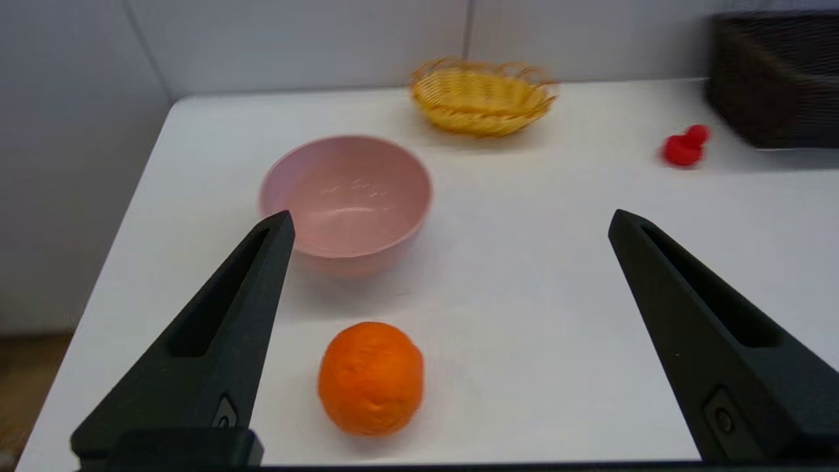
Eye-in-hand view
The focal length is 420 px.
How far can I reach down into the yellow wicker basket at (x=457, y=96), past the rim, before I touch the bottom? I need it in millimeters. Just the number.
34

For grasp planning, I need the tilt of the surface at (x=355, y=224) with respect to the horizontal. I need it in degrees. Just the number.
7

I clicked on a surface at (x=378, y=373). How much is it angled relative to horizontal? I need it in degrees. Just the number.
17

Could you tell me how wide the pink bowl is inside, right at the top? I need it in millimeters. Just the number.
145

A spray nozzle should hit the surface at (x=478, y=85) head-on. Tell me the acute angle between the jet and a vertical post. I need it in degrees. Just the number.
49

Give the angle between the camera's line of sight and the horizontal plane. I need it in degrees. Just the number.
50

